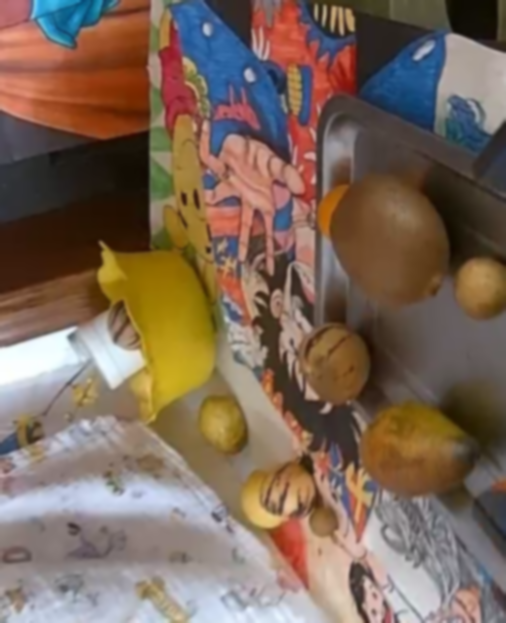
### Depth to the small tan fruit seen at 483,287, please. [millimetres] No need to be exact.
236

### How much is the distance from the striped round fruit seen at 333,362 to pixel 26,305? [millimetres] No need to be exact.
531

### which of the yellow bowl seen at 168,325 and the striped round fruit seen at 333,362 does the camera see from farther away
yellow bowl

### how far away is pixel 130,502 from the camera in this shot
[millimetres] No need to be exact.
626

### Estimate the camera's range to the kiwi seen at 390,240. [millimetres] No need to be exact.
264

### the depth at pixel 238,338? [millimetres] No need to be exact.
607

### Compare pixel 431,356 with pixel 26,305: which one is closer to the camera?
pixel 431,356

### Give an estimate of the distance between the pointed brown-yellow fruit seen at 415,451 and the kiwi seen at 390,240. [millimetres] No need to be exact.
104

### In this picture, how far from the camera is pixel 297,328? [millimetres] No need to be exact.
479

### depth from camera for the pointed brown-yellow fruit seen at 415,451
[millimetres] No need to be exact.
287

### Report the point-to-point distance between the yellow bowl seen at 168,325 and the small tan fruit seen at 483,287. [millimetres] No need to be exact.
437

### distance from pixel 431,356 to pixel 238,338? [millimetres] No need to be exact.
309

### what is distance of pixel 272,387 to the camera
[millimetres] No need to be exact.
570

